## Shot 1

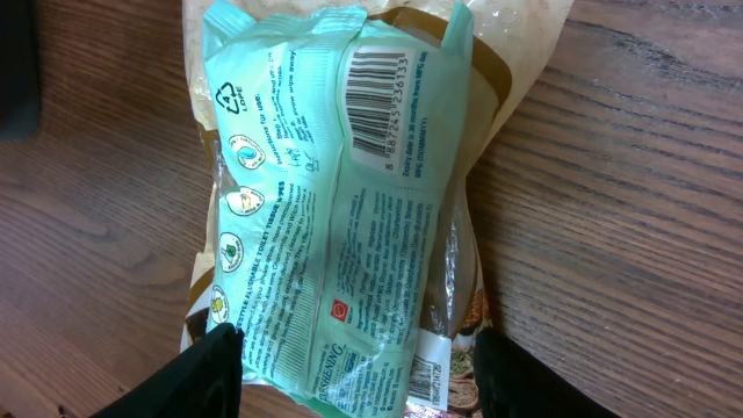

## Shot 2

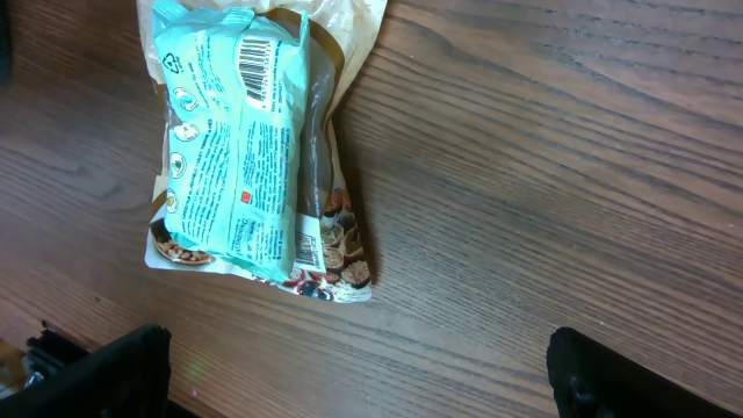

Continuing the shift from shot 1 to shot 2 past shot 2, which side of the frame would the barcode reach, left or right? Left.
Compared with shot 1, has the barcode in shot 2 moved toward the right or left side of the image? Left.
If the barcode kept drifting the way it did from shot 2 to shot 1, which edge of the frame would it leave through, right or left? Right.
